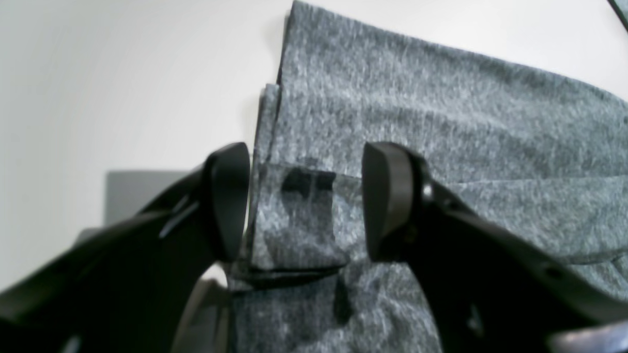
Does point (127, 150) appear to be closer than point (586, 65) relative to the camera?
Yes

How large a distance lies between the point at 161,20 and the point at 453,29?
8.31 inches

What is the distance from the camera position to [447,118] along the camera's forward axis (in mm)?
188

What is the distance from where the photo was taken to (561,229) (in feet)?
0.608

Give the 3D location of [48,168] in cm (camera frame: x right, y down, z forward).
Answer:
(-14.2, -0.4, 14.7)

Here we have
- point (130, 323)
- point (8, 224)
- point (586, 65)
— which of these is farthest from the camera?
point (586, 65)

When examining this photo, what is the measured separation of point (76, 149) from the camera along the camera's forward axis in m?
0.152

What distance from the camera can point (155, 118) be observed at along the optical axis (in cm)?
16.4

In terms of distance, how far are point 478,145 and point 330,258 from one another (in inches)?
5.00

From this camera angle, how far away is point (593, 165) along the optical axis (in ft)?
0.678

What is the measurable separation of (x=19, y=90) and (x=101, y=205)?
0.274 ft

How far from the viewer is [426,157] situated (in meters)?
0.183

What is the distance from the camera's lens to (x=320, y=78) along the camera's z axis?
0.610 ft

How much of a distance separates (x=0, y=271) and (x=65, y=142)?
0.070 meters

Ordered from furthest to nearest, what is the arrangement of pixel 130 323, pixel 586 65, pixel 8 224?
pixel 586 65 → pixel 8 224 → pixel 130 323

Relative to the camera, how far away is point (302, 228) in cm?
15.7

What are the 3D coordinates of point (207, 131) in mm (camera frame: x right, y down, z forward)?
(-63, -27, 167)

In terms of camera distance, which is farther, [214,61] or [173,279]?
[214,61]

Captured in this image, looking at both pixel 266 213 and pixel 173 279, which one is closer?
pixel 173 279

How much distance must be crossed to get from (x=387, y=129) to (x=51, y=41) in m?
0.211

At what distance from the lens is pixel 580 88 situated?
0.223 metres

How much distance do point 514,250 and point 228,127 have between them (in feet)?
0.500

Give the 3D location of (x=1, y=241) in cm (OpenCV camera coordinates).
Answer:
(-15.5, 3.2, 13.5)
